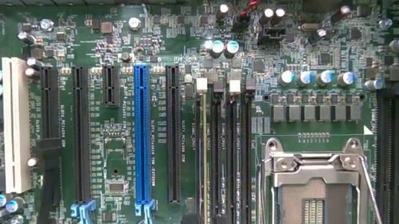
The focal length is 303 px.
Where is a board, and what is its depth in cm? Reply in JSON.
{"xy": [122, 38], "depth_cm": 20.2}
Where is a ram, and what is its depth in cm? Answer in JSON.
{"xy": [205, 176], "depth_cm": 20.3}
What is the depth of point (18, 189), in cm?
19.0
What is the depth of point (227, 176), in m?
0.204
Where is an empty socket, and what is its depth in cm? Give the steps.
Pixel: (313, 211)
Endpoints: (271, 198), (366, 201)
Size in pixels = √((366 − 271)² + (201 − 198)²) = 95 px
True size ≈ 6.6 cm
Depth = focal length × true size ÷ size in pixels = 303 × 6.6 ÷ 95 = 21.1 cm
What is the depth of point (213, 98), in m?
0.197
